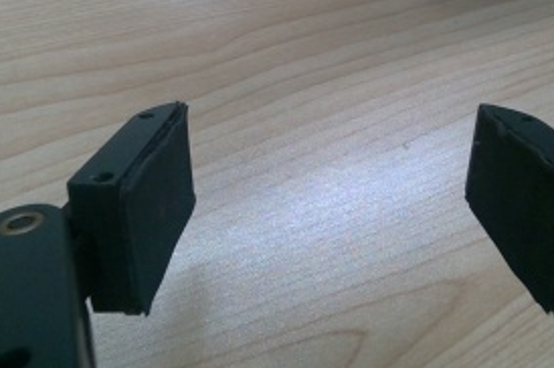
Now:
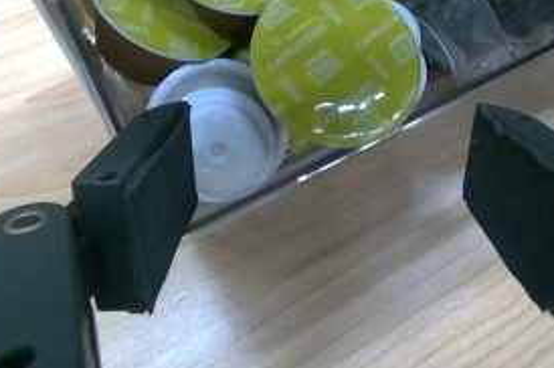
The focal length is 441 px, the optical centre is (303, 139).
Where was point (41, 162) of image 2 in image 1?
out of view
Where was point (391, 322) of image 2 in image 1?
[538, 16]
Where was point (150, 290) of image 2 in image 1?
on the gripper
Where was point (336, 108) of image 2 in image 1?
out of view
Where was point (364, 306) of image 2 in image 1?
[518, 5]
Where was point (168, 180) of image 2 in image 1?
on the gripper
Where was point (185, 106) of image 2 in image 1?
on the gripper
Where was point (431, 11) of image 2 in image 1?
out of view
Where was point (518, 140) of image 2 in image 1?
on the gripper
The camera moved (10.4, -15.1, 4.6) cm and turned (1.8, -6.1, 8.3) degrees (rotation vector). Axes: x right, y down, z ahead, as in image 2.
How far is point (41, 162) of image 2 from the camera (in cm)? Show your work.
In image 1: out of view, so can't triangulate
Depth: about 21.9 cm
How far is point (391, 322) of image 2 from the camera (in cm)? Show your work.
In image 1: (538, 16)
Lens distortion: small
With the camera's turn undone = (538, 16) rotated by (-1.8, 6.1, -8.3) degrees = (578, -14)
Disparity in y = -14 - 322 = -336 px
Pixels from centre = -14 - 139 = -153 px
Depth = (focal length * move down - pixels from centre * move ahead) / disparity = (441 * (-15.1) - (-153) * 4.6) / (-336) = (-6659.1 - (-703.8)) / (-336) = -5955.3 / (-336) = 17.7 cm
